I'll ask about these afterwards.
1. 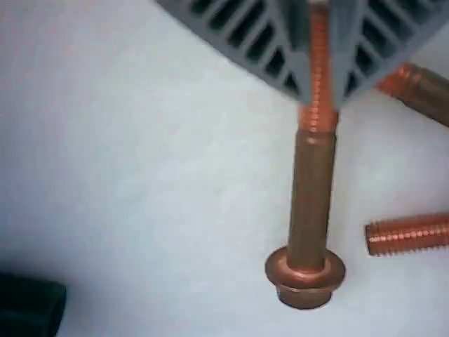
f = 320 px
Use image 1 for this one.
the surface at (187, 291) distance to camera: 14.8 cm
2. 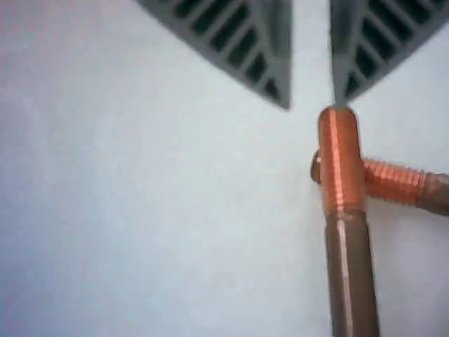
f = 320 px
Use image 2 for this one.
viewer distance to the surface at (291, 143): 18.1 cm
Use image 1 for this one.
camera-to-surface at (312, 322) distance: 14.5 cm
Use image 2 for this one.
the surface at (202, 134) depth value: 17.8 cm
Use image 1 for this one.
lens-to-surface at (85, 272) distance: 14.9 cm
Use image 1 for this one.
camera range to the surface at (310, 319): 14.5 cm
